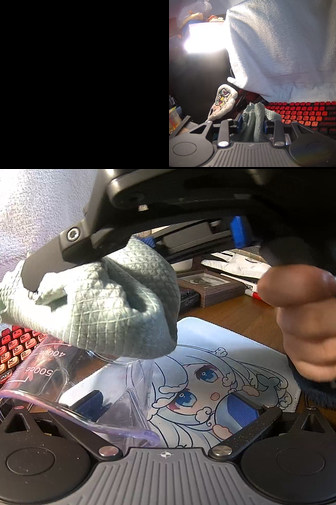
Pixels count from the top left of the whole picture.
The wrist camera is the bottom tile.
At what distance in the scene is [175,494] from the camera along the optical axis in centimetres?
3.7

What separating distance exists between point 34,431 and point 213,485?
6.9 cm

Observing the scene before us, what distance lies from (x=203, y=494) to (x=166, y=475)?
0.041 feet

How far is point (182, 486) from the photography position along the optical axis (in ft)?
0.131

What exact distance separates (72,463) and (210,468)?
0.142 feet

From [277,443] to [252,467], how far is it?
0.69 inches

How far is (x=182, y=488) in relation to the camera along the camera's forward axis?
39mm

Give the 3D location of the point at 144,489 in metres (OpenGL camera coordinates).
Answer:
(-0.007, -0.040, -0.038)

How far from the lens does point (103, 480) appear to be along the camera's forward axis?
0.040 metres

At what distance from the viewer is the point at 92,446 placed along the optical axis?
0.058m

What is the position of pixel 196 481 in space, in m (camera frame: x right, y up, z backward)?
(0.008, -0.040, -0.042)

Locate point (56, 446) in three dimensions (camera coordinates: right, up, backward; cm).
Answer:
(-4.0, -3.9, -5.1)

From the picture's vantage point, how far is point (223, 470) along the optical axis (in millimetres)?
45

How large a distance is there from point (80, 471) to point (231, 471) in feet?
0.149

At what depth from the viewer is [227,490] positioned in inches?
1.46

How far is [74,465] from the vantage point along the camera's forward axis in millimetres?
44

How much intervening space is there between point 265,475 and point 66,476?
58mm

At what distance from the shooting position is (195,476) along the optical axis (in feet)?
0.144
